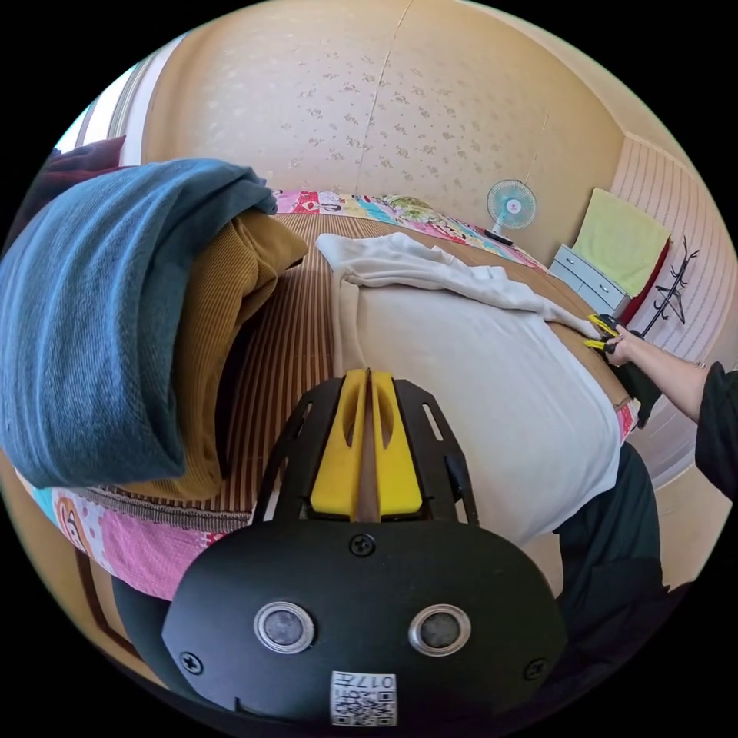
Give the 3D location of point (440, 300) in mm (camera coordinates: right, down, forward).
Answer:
(130, -146, 386)

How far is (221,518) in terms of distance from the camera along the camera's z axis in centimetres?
13.2

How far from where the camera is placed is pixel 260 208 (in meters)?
0.16

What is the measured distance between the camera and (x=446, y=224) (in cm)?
125.0

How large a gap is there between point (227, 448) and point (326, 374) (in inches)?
5.03

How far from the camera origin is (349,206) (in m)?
1.04

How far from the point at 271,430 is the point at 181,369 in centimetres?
12.7

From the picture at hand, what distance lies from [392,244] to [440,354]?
0.41 metres

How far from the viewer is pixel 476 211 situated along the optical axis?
1.60 m

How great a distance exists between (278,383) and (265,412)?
0.118 feet

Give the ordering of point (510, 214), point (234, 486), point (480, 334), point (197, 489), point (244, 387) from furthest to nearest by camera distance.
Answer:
point (510, 214), point (480, 334), point (244, 387), point (234, 486), point (197, 489)

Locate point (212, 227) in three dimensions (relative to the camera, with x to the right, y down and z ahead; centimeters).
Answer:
(-9.2, -8.6, 8.6)

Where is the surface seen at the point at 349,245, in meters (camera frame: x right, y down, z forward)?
(-0.048, -0.284, 0.419)

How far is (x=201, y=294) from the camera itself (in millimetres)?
83

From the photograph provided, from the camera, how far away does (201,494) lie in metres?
0.08

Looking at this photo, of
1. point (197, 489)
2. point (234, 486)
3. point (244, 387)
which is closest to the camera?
point (197, 489)

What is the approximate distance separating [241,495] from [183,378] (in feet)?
0.41

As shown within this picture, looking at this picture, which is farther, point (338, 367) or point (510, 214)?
point (510, 214)

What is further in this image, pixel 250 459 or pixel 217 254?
pixel 250 459

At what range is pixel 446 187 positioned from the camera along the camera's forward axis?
4.636ft

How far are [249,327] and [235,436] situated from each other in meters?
0.15

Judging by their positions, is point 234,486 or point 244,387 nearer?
point 234,486

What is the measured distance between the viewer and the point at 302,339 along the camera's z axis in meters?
0.27
